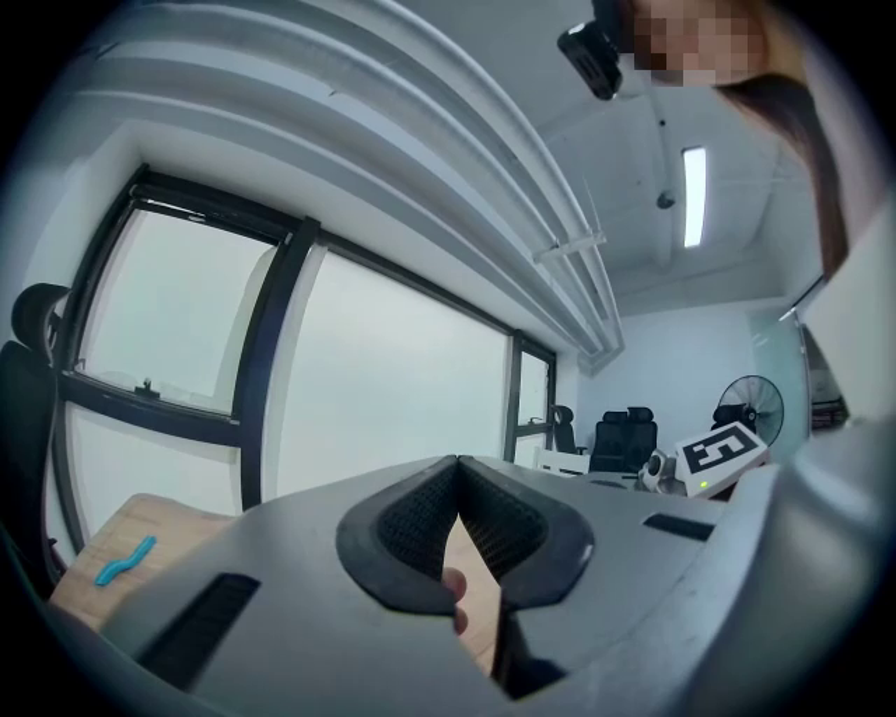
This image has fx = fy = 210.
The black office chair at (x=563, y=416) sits 145 centimeters from the camera.
